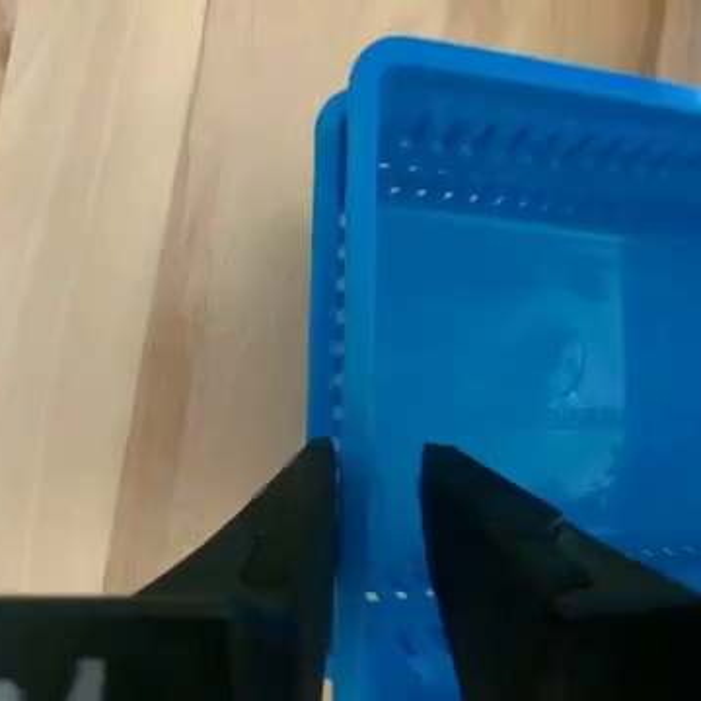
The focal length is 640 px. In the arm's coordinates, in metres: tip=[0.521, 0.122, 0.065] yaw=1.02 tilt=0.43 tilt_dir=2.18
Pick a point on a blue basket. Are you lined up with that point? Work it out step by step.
Blue basket: pixel (633, 291)
Going straight down, the gripper lands at: (322, 432)
Error right in the picture ≈ 0.091 m
Error up in the picture ≈ 0.039 m
Picture right, in the arm's axes = (cos(yaw), sin(yaw)) = (cos(1.02), sin(1.02)) = (0.523, 0.852)
Picture up, in the arm's axes = (-sin(yaw), cos(yaw)) = (-0.852, 0.523)
Move = error right · picture right + error up · picture up = 0.091 · (0.523, 0.852) + 0.039 · (-0.852, 0.523) = (0.014, 0.098) m
New position = tip + move = (0.521, 0.122) + (0.014, 0.098) = (0.535, 0.220) m
Distance to move = √(0.014² + 0.098²) = 0.099 m
Lined up (within 0.02 m)? 0.099 ≥ 0.02, so no
